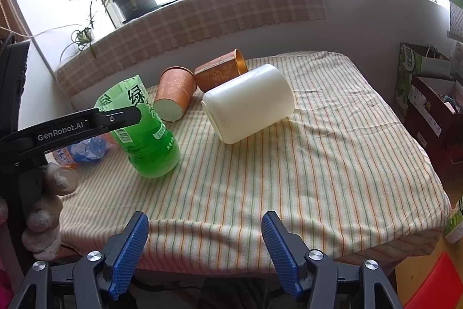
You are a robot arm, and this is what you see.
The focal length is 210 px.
I'm about to grab the orange paper cup @ (176,88). How wide is it?
2.3 inches.

Which of the orange paper cup @ (176,88) and the white cup @ (258,99) is at the front, depth-wise?
The white cup.

